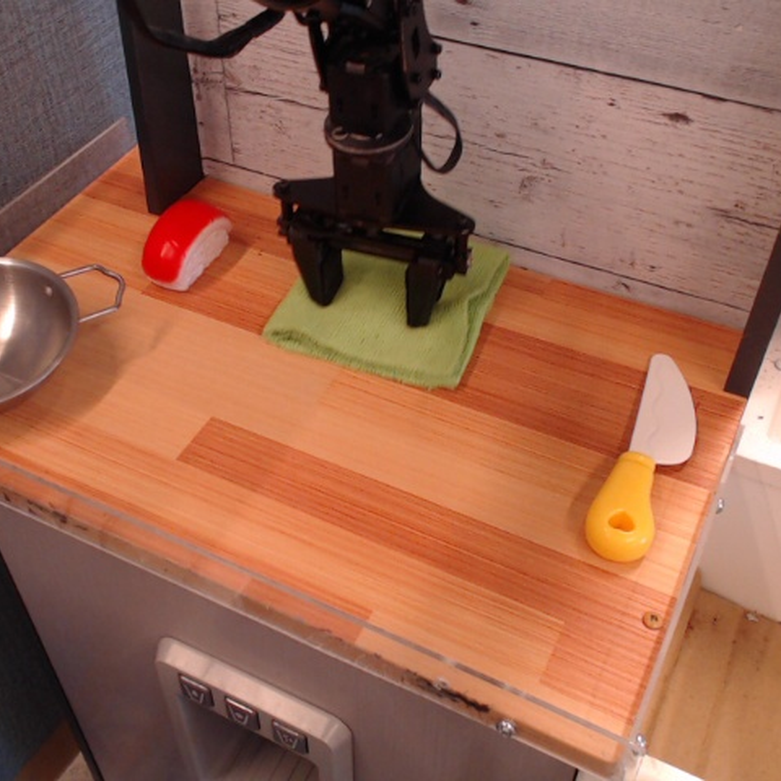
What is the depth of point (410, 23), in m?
0.40
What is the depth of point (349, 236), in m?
0.49
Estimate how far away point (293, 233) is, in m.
0.49
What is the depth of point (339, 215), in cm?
47.2
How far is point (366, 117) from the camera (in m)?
0.43
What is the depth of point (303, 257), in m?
0.49
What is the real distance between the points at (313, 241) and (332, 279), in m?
0.04
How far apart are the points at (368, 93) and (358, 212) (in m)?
0.06
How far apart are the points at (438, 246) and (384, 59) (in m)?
0.09
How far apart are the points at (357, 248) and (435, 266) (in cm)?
4.4
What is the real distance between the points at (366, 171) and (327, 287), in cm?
8.6
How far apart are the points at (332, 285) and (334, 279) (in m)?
0.004
